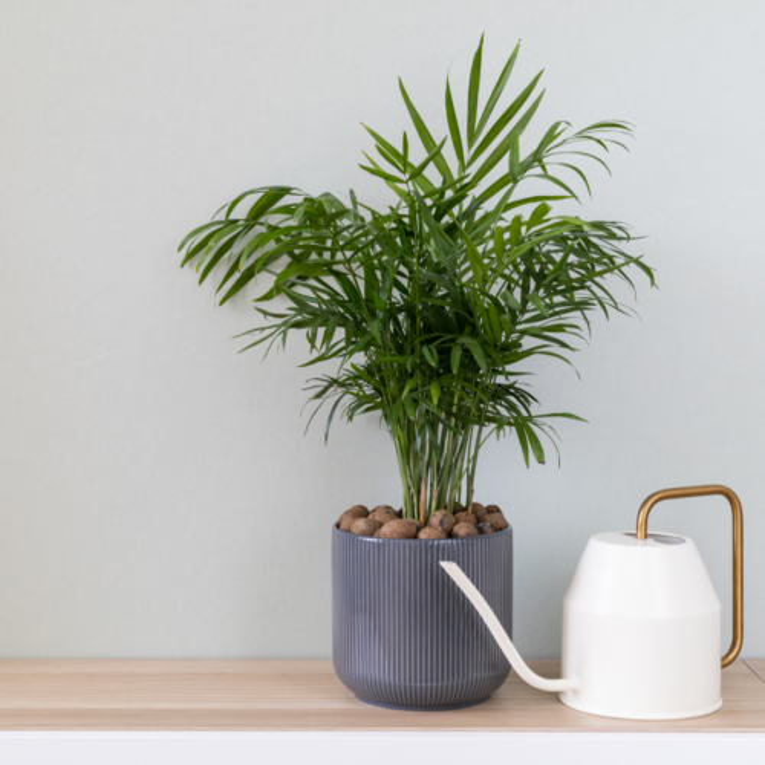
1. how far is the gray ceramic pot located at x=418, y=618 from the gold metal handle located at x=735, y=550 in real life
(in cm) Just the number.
23.7
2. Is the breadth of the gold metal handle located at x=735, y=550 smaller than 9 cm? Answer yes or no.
yes
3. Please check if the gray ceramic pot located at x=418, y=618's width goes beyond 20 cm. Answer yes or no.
no
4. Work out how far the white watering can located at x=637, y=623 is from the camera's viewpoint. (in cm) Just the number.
74.6
